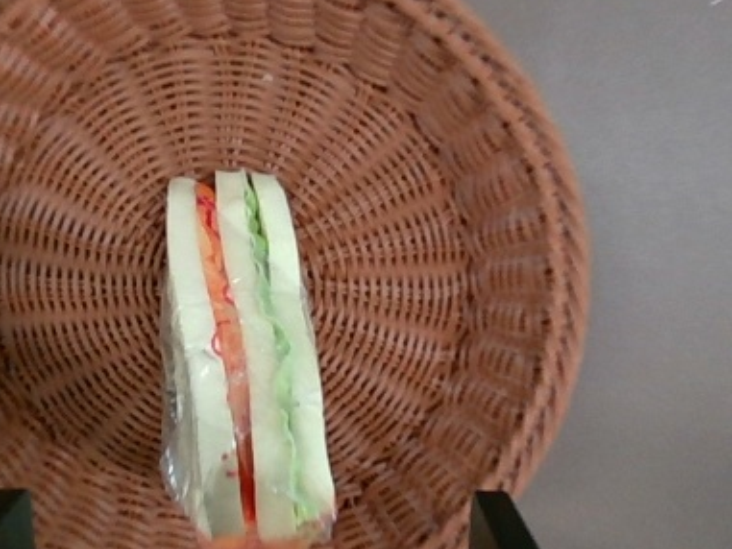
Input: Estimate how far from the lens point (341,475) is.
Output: Around 34.5 cm.
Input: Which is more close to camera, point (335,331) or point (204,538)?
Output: Point (204,538).
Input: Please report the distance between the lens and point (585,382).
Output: Around 36.8 cm.
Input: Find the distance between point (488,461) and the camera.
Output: Around 31.3 cm.
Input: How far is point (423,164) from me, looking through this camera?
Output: Around 33.5 cm.
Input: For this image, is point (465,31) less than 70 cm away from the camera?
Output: Yes.
